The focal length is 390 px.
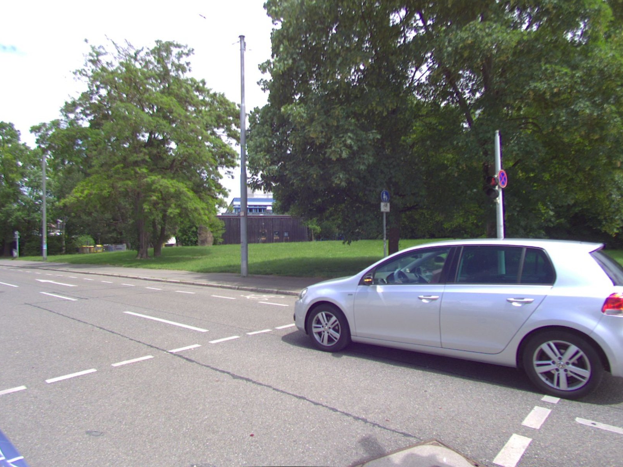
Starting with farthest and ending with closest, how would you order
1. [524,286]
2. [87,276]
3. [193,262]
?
[193,262]
[87,276]
[524,286]

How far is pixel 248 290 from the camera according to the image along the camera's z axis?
1236 cm

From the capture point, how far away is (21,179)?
51428 mm

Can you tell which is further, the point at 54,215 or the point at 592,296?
the point at 54,215

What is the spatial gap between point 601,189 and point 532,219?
3.55m

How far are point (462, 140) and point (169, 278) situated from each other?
1227 centimetres

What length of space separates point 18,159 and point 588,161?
62814mm

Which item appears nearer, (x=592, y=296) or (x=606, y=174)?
(x=592, y=296)

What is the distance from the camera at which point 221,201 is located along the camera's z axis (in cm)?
2891

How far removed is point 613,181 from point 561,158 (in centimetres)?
205

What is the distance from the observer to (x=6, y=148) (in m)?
49.7

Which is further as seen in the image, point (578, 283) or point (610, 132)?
point (610, 132)

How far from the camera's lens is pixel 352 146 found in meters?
11.5

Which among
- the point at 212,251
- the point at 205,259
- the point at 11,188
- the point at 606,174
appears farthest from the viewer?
the point at 11,188

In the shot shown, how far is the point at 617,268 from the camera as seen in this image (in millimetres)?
3548

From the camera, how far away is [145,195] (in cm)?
2885

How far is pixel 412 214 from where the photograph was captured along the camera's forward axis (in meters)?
20.3

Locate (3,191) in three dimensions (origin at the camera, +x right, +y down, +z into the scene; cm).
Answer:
(-4067, -535, 4927)

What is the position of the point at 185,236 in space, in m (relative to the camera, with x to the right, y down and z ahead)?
(-15.90, 0.29, 48.07)

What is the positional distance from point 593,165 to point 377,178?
269 inches

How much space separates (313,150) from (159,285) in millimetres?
7437

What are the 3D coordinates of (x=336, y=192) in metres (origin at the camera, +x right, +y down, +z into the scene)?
(1.00, -1.64, 16.06)

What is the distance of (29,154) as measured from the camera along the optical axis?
2084 inches
